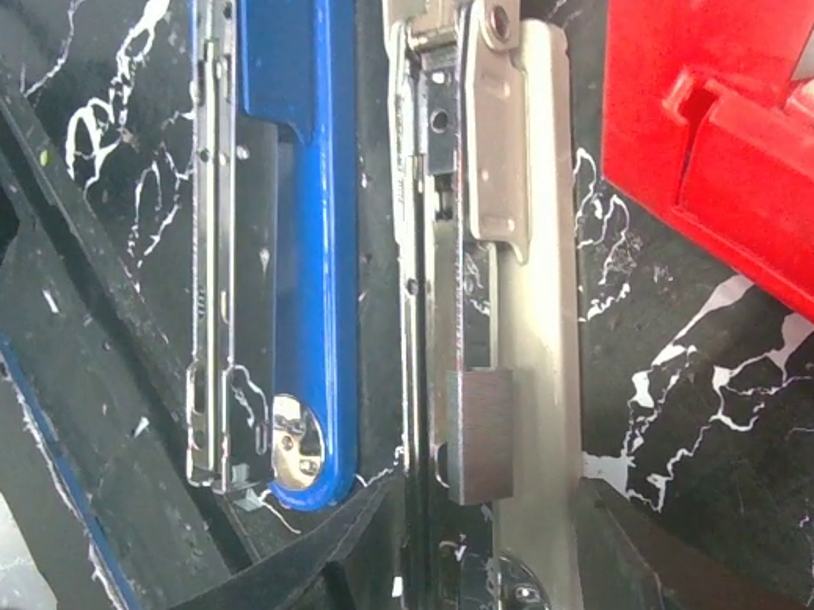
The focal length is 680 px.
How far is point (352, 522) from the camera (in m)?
0.107
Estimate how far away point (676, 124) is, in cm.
9.1
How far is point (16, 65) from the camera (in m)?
0.268
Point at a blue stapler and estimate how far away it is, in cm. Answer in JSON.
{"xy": [272, 380], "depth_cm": 17.8}
